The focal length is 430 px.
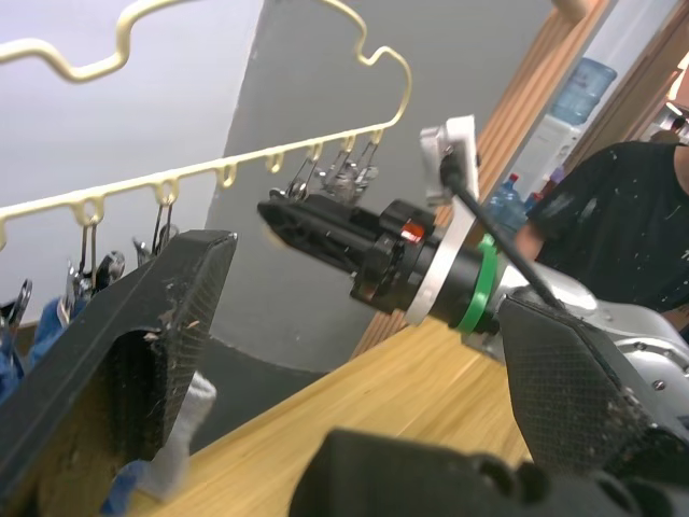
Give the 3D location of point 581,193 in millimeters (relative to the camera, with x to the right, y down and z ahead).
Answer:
(514, -134, 883)

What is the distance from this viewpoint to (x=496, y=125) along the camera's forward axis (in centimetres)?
66.1

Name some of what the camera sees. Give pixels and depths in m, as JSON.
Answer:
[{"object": "dark speckled shirt", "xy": [619, 238], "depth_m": 0.854}]

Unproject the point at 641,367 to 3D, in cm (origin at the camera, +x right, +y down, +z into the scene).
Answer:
(15.5, 5.7, 21.3)

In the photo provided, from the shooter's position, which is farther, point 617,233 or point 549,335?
point 617,233

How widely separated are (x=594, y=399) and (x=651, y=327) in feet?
0.644

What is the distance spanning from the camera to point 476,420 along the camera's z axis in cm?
45.4

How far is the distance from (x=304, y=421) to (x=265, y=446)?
4.7 centimetres

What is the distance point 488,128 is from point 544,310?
25.29 inches

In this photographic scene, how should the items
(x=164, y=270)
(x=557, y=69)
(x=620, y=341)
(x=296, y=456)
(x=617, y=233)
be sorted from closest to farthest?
(x=164, y=270)
(x=620, y=341)
(x=296, y=456)
(x=557, y=69)
(x=617, y=233)

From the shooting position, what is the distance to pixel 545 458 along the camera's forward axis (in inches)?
3.16

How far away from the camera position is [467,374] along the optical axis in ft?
1.684

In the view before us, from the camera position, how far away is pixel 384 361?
0.504m

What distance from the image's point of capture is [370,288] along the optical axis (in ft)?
0.784

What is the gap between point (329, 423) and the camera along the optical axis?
415mm

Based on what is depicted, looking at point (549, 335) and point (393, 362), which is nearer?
point (549, 335)

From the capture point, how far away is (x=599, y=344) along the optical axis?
7.7 cm
